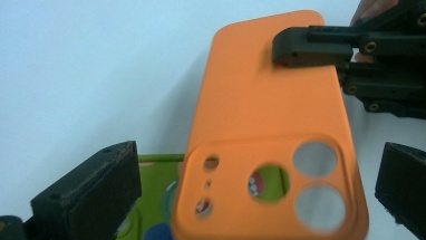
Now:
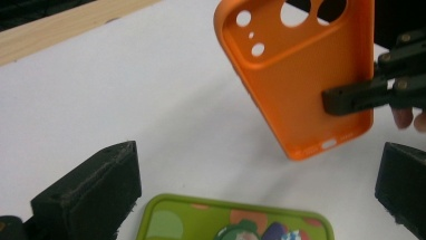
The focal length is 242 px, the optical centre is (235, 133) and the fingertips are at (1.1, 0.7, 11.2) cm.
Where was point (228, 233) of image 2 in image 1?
[177, 187]
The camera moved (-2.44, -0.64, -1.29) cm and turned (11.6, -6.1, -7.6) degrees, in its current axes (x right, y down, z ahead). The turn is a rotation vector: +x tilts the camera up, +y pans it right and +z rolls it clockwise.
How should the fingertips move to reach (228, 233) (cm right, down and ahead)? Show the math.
Match in image 1: (177, 187)
Lens distortion: small
With the camera's turn undone = (177, 187) rotated by (-11.6, 6.1, 7.6) degrees = (191, 233)
Disparity in x = 191 - 228 = -37 px
Pixels from centre = 191 - 235 = -44 px
Depth = (focal length * move right - pixels from centre * move ahead) / disparity = (242 * (-2.44) - (-44) * (-1.29)) / (-37) = (-590.48 - 56.76) / (-37) = -647.24 / (-37) = 17.5 cm
Right of the camera = (x - centre x) * depth / focal length = (228 - 235) * 17.5 / 242 = -0.5 cm
Down from the camera = (y - centre y) * depth / focal length = (233 - 133) * 17.5 / 242 = 7.2 cm
From the fingertips = (right, down, depth) - fingertips = (-0.5, 7.2, 17.5) - (1.1, 0.7, 11.2) = (-1.6, 6.5, 6.3) cm
Between the fingers? no
